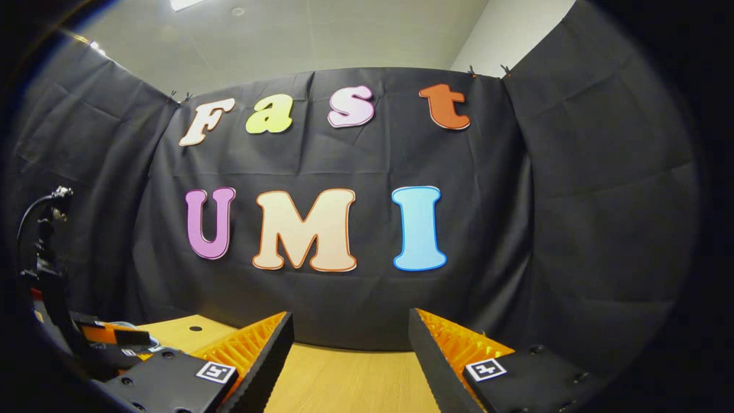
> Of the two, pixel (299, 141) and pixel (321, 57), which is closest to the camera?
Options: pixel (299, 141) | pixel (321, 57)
pixel (299, 141)
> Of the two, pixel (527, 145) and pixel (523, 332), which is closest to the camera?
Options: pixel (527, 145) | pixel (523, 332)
pixel (523, 332)
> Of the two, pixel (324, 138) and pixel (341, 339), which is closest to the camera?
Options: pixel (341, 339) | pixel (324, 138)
pixel (341, 339)
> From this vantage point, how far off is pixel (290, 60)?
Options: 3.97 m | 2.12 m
2.12 m
